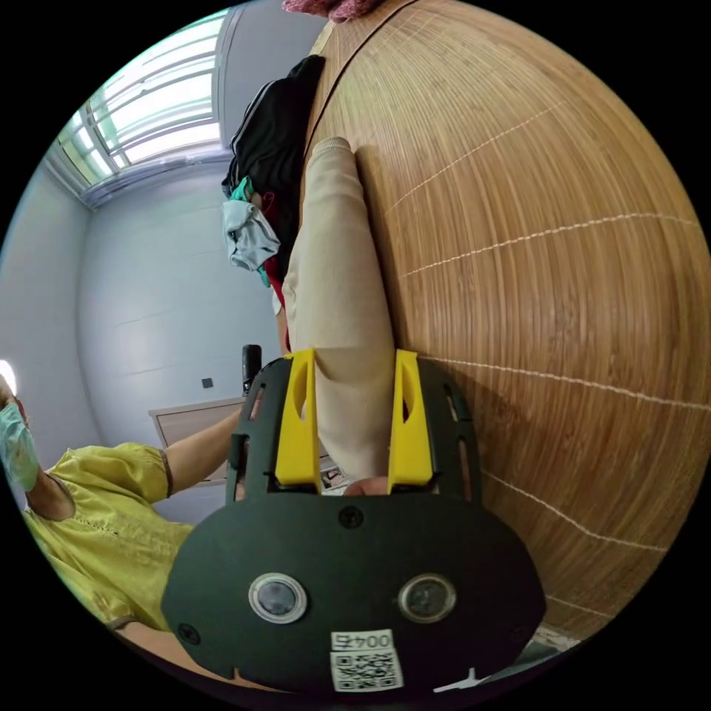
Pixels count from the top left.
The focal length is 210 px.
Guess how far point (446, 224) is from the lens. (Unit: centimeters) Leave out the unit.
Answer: 13
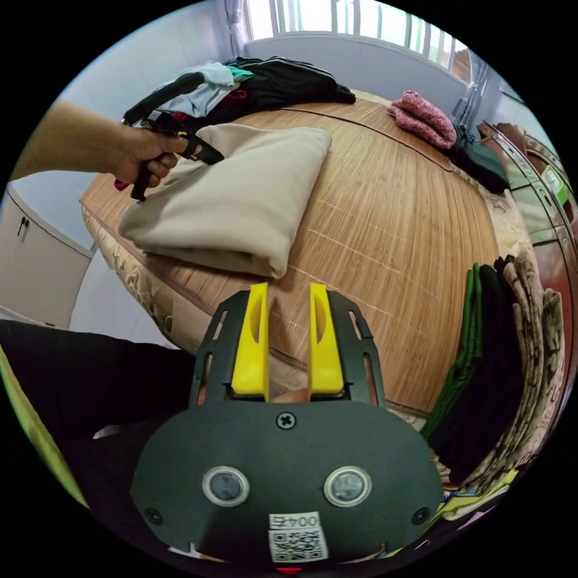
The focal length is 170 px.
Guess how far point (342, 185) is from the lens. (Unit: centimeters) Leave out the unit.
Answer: 33
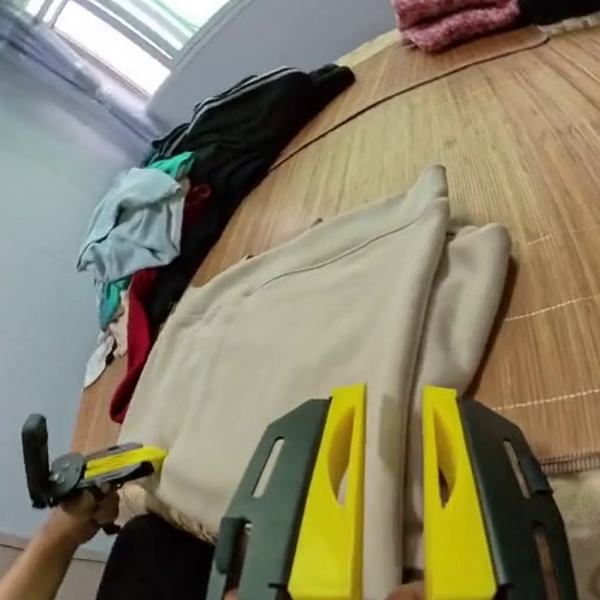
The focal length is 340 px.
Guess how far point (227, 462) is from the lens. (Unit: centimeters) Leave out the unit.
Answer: 34
